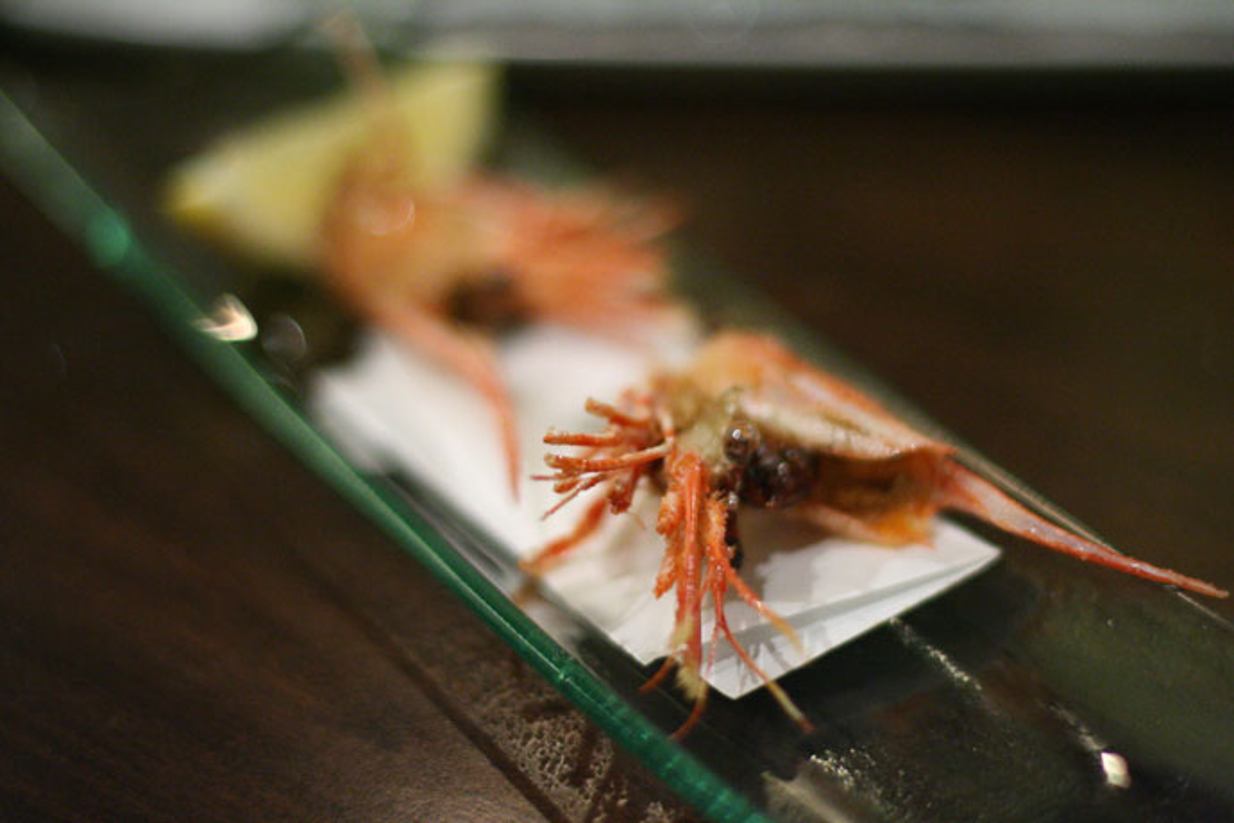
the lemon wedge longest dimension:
65mm.
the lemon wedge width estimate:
31mm.
